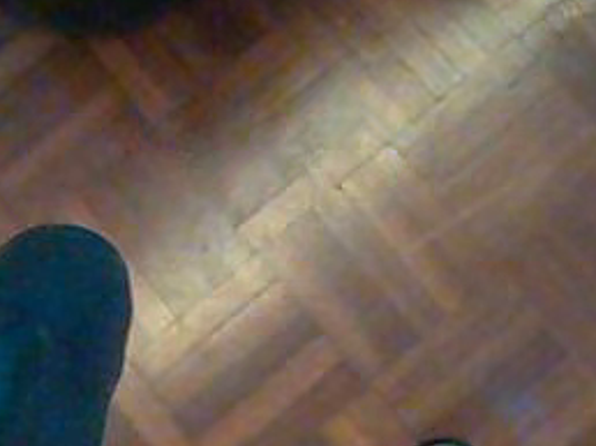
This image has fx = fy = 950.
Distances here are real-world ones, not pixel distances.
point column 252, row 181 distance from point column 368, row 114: 91 mm
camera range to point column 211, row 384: 620 mm
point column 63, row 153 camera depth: 651 mm
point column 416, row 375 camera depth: 607 mm
